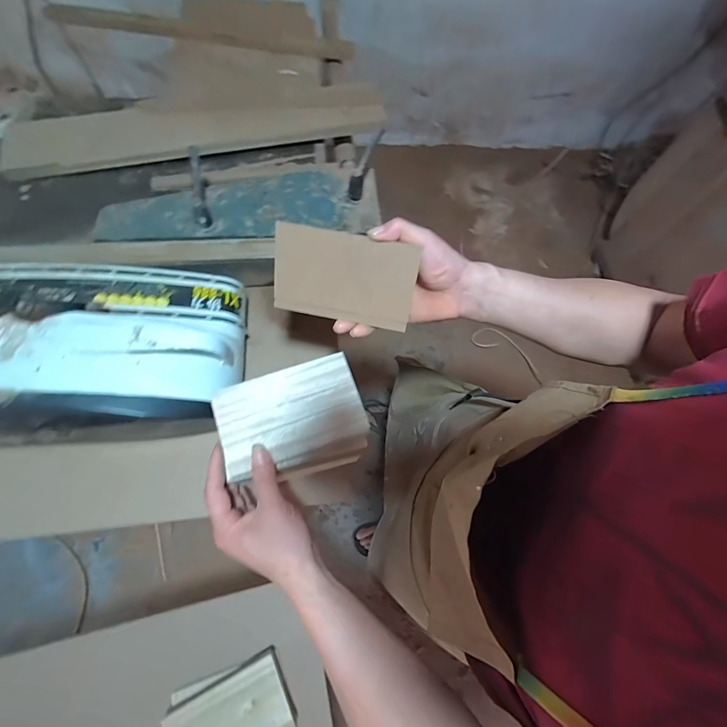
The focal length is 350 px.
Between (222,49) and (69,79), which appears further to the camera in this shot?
(69,79)

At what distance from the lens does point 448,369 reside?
154.7 centimetres

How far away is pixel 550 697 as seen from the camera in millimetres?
197

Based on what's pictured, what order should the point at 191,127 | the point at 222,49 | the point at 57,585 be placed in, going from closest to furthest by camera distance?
the point at 191,127
the point at 222,49
the point at 57,585

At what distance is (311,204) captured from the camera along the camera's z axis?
27.39 inches

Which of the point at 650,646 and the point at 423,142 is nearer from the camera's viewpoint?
the point at 650,646

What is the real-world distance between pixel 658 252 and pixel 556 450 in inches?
76.12

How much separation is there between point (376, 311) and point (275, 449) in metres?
0.192

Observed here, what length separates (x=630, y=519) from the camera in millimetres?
199

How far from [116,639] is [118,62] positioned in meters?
2.282

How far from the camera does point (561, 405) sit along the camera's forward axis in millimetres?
307

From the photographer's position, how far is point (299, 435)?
0.397 m

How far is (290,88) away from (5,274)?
2.441ft

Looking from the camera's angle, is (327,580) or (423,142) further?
(423,142)

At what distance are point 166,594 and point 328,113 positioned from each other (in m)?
1.533

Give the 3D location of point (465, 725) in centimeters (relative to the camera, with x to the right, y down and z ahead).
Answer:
(8.9, 31.7, 31.0)

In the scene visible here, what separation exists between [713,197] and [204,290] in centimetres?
212.1

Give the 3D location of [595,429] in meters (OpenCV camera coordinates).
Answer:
(0.168, 0.048, 0.256)

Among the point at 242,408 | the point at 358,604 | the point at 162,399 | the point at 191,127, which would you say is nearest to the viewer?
the point at 358,604

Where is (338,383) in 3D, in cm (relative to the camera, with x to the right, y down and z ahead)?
(-2.9, 2.4, 41.7)

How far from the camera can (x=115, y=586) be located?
1.231 metres

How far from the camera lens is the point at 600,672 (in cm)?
17.8

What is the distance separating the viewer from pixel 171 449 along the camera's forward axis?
541mm
